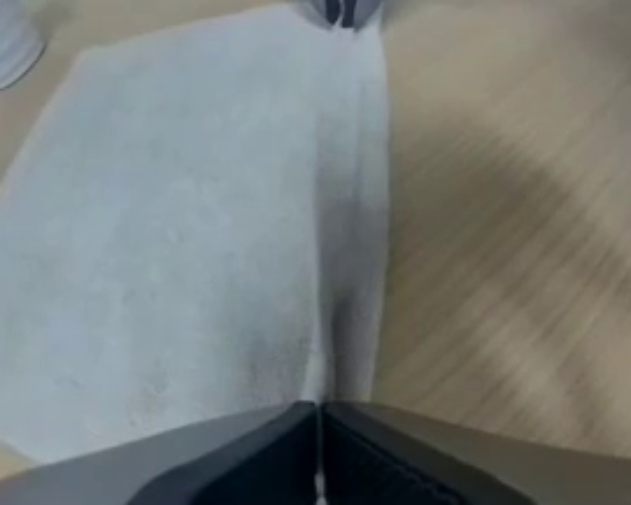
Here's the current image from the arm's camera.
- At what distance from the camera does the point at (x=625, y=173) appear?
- 13.3 cm
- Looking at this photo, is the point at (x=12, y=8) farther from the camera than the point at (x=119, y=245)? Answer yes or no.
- yes
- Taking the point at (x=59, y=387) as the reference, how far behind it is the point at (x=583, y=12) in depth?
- 3.5 cm
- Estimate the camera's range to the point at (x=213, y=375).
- 13.3 cm
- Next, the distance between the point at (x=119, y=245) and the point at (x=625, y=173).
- 25.2 cm
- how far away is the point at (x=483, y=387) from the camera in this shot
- 11.5 cm
